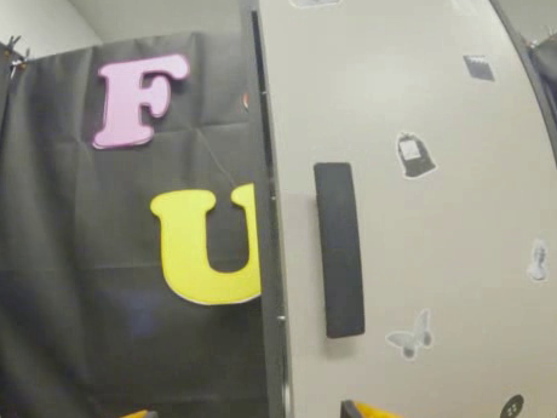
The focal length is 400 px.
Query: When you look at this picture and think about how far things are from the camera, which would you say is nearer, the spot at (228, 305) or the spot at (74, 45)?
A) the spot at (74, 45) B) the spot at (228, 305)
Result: B
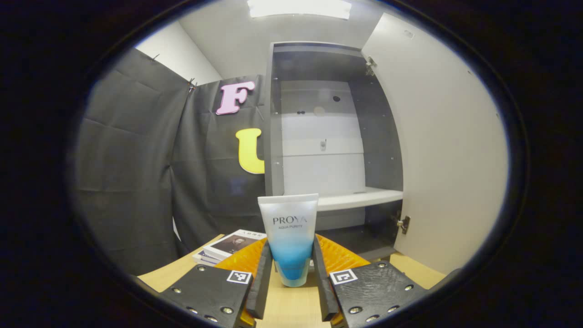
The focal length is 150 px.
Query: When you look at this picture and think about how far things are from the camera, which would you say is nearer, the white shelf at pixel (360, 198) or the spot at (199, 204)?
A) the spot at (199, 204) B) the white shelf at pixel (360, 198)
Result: B
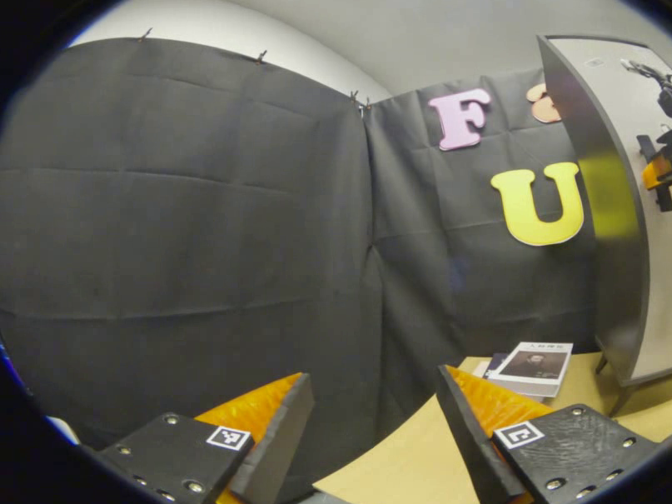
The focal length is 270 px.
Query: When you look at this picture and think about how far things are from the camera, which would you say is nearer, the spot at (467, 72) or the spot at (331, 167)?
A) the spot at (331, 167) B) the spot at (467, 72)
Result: A
